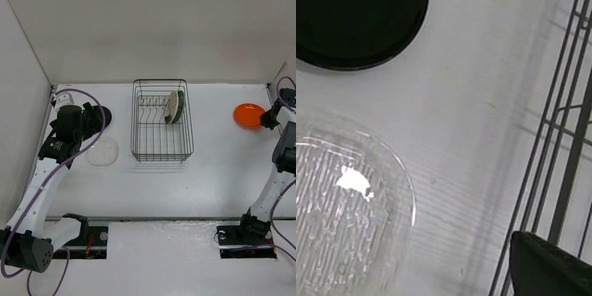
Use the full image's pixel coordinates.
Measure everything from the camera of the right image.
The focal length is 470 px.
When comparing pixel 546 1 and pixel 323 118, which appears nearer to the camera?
pixel 323 118

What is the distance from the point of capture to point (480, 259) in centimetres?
40.1

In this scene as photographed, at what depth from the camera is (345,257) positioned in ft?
1.162

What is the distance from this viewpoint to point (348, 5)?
14.86 inches

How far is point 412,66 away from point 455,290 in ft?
0.625

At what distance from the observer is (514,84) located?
0.441 meters

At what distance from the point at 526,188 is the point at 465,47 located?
0.444ft

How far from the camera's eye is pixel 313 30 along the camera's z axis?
361mm

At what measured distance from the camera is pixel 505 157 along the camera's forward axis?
42.6 cm

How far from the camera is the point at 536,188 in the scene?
409 millimetres

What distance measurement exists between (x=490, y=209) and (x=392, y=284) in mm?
107

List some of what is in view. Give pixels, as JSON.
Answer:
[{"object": "clear plate", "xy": [319, 213]}]

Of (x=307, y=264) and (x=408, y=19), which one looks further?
(x=408, y=19)

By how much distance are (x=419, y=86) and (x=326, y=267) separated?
0.550 feet

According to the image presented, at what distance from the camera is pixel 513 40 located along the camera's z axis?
1.468ft

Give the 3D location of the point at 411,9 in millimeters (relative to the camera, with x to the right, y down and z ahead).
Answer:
(-28, -112, 394)

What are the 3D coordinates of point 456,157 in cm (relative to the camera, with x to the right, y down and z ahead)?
(1.0, 0.8, 40.7)

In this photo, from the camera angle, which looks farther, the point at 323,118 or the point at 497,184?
the point at 497,184
